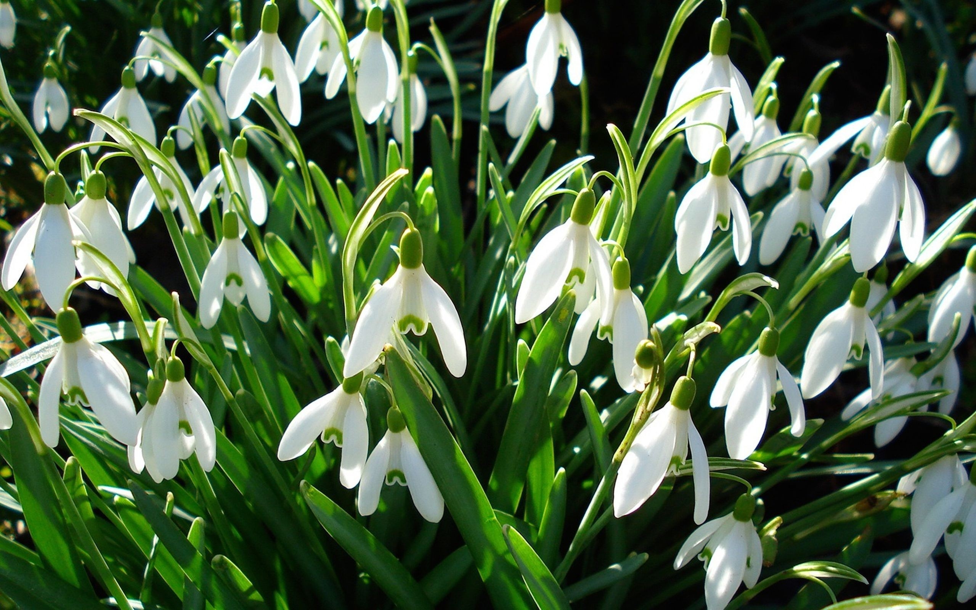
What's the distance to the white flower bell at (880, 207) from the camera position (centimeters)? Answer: 21.6 cm.
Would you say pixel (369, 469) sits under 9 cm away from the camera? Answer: No.
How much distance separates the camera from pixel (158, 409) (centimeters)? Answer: Roughly 20.3 cm.
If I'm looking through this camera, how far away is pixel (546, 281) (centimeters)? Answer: That's 20.8 cm.
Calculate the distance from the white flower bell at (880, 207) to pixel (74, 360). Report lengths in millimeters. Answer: My estimate is 146 mm.
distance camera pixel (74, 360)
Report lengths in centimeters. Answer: Roughly 19.7 cm.
